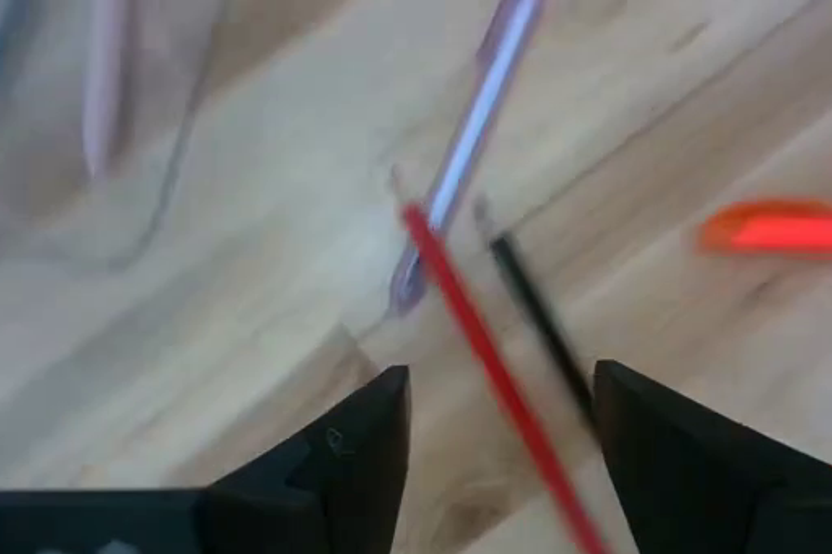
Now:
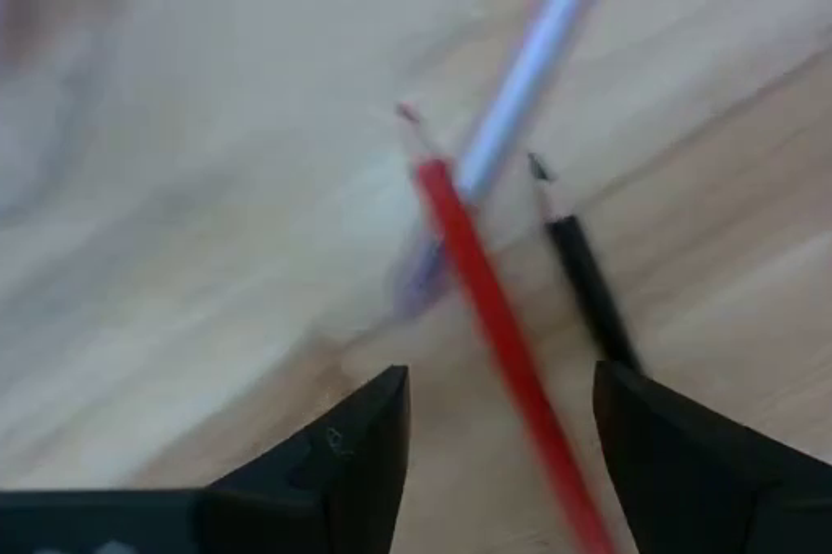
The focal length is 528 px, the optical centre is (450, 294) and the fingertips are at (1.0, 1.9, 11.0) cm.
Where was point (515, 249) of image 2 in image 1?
[471, 260]
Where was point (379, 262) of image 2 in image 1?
[378, 276]
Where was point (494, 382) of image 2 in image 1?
[465, 355]
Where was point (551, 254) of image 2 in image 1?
[494, 262]
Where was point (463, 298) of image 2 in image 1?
[438, 296]
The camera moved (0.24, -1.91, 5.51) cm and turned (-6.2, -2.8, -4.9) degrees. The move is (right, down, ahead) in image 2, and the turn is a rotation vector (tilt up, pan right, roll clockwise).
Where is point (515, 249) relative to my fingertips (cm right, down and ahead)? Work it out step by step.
Same point in image 1: (471, 260)
Lens distortion: small
Corrected for the turn = (471, 260) rotated by (6.2, 2.8, 4.9) degrees = (503, 205)
Disparity in y = 205 − 249 = -44 px
Pixels from centre = 205 − 294 = -89 px
Depth = (focal length × move down − pixels from centre × move ahead) ÷ disparity = (528 × (-1.91) − (-89) × 5.51) ÷ (-44) = (-1008.48 − (-490.39)) ÷ (-44) = -518.09 ÷ (-44) = 11.8 cm
Right of the camera = (x − centre x) × depth ÷ focal length = (515 − 450) × 11.8 ÷ 528 = 1.5 cm
Down from the camera = (y − centre y) × depth ÷ focal length = (249 − 294) × 11.8 ÷ 528 = -1.0 cm
From the fingertips = (right, down, depth) − fingertips = (1.5, -1.0, 11.8) − (1.0, 1.9, 11.0) = (0.5, -2.9, 0.8) cm
Would closing now pinch that exact spot? no
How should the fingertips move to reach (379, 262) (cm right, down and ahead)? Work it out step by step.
Same point in image 1: (378, 276)
Lens distortion: small
Corrected for the turn = (378, 276) rotated by (6.2, 2.8, 4.9) degrees = (408, 214)
Disparity in y = 214 − 262 = -48 px
Pixels from centre = 214 − 294 = -80 px
Depth = (focal length × move down − pixels from centre × move ahead) ÷ disparity = (528 × (-1.91) − (-80) × 5.51) ÷ (-48) = (-1008.48 − (-440.8)) ÷ (-48) = -567.68 ÷ (-48) = 11.8 cm
Right of the camera = (x − centre x) × depth ÷ focal length = (379 − 450) × 11.8 ÷ 528 = -1.6 cm
Down from the camera = (y − centre y) × depth ÷ focal length = (262 − 294) × 11.8 ÷ 528 = -0.7 cm
From the fingertips = (right, down, depth) − fingertips = (-1.6, -0.7, 11.8) − (1.0, 1.9, 11.0) = (-2.6, -2.6, 0.8) cm
Would closing now pinch that exact spot? no
